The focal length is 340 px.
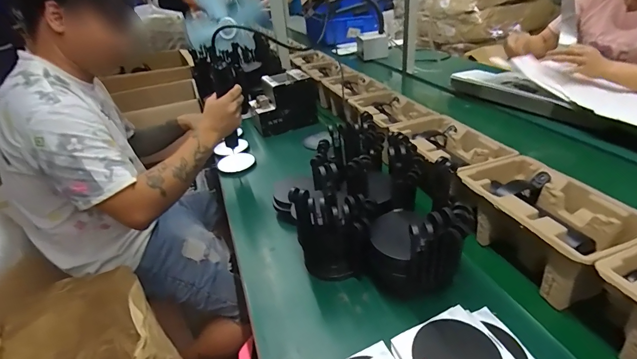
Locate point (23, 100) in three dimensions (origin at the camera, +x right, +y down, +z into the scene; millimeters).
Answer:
(-551, -148, 640)

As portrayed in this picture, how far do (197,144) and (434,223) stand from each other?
0.555 m

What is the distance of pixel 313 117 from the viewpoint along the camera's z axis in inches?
40.96

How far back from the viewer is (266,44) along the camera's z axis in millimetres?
1265

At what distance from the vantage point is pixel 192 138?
29.60 inches

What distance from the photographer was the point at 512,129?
3.500 feet

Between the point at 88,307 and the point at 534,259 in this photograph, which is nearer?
the point at 534,259

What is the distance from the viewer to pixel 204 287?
88.7 centimetres

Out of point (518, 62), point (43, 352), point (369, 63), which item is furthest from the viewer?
point (369, 63)

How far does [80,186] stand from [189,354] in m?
0.595

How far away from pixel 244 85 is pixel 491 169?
2.852 ft

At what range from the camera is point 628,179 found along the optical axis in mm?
904

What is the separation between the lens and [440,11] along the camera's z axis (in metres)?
2.258

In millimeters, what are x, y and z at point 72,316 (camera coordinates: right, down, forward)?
(-590, 330, 824)

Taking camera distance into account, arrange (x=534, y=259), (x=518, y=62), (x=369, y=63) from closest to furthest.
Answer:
(x=534, y=259), (x=518, y=62), (x=369, y=63)

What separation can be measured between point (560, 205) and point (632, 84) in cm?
69.5

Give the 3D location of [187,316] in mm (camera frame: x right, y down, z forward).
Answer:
(-396, 413, 1037)

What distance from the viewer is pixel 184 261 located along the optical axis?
881mm

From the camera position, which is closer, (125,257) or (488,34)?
(125,257)

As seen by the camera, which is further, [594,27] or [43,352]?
[594,27]

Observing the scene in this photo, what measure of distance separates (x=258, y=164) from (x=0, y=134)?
51.3 centimetres

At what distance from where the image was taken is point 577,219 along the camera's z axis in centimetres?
51.3

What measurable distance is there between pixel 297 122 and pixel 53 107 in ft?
1.915
